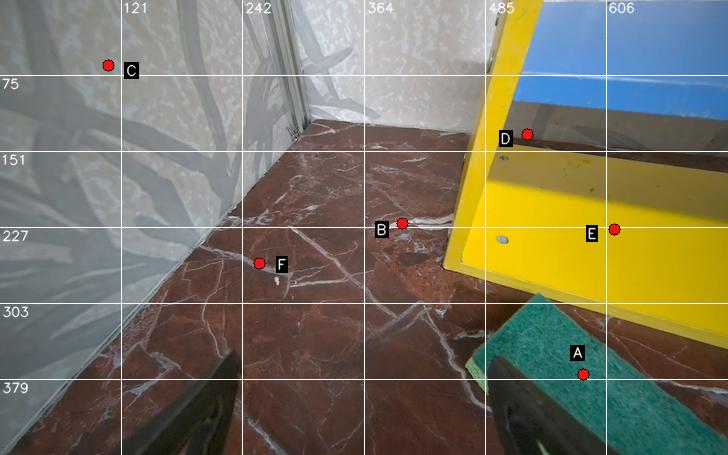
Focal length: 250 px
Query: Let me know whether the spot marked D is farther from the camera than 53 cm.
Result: nope
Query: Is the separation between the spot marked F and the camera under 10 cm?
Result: nope
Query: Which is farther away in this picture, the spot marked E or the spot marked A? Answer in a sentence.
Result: The spot marked E is farther.
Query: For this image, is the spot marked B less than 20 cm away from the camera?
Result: nope
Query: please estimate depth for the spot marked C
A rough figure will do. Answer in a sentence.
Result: The spot marked C sits about 22 cm away.
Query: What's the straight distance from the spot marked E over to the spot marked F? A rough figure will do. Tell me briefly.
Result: About 31 cm.
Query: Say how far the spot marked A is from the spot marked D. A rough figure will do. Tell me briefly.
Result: Estimated: 34 cm.
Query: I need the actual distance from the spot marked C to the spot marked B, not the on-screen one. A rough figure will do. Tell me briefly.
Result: Straight line: 29 cm.
